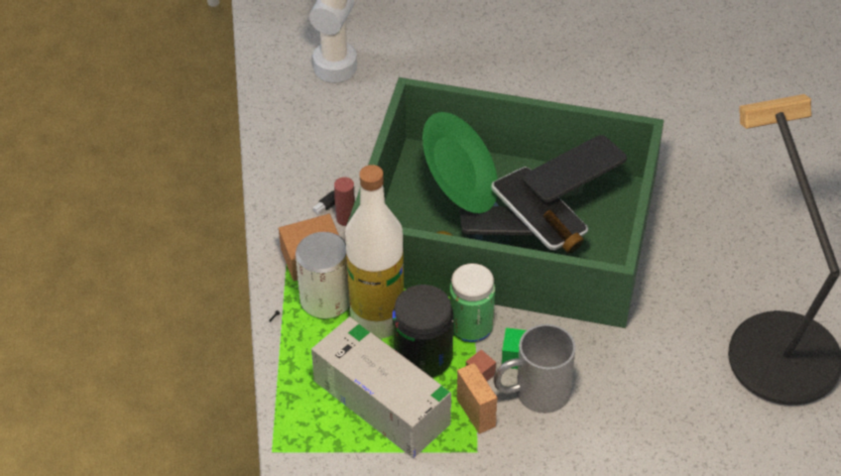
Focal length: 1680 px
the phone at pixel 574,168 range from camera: 7.9 ft
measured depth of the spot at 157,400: 10.7 ft
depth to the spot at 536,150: 8.4 ft
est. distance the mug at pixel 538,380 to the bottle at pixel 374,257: 0.9 ft
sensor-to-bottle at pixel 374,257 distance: 7.3 ft
